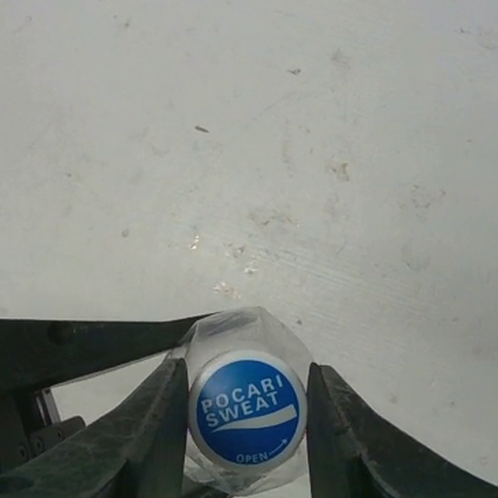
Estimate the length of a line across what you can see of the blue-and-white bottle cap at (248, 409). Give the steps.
Actual size: about 2.9 cm
Opposite edges: (248, 350), (248, 472)
Size in pixels = 472 - 350 = 122 px
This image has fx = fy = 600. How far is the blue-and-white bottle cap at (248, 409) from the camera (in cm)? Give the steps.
Distance from the camera = focal length * actual size / size in pixels = 600 * 2.9 / 122 = 14.3 cm
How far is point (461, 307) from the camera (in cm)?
45.8
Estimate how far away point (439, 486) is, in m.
0.073
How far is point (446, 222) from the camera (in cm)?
46.7
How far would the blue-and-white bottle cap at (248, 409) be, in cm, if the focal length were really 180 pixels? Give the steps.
Distance from the camera = focal length * actual size / size in pixels = 180 * 2.9 / 122 = 4.3 cm
